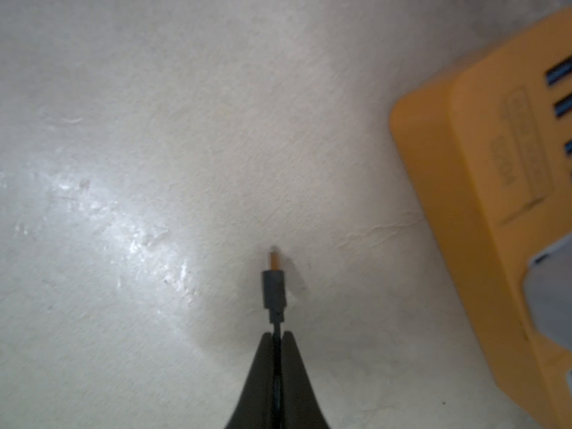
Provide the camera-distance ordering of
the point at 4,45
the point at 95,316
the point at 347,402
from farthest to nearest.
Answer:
the point at 347,402
the point at 95,316
the point at 4,45

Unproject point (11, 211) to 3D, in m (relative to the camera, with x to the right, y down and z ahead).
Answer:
(-0.101, -0.001, 0.085)

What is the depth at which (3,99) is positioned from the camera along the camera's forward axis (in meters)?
0.08

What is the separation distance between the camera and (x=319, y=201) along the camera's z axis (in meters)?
0.10

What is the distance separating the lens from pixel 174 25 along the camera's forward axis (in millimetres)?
81

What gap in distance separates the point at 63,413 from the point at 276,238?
0.12 metres

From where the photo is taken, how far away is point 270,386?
0.07m

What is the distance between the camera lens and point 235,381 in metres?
0.11

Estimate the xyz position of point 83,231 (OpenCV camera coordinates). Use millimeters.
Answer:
(-78, 6, 90)

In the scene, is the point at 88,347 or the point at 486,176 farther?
the point at 88,347

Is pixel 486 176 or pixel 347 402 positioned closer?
pixel 486 176

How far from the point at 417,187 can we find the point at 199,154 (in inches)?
3.52

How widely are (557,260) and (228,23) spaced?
133 millimetres

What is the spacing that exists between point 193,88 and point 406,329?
0.454 feet

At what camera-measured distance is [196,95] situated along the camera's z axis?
0.09m

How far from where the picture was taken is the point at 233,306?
106 mm

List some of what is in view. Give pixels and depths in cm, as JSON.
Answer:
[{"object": "orange power strip", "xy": [496, 178], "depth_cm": 7.8}]

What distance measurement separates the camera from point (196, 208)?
0.309 feet
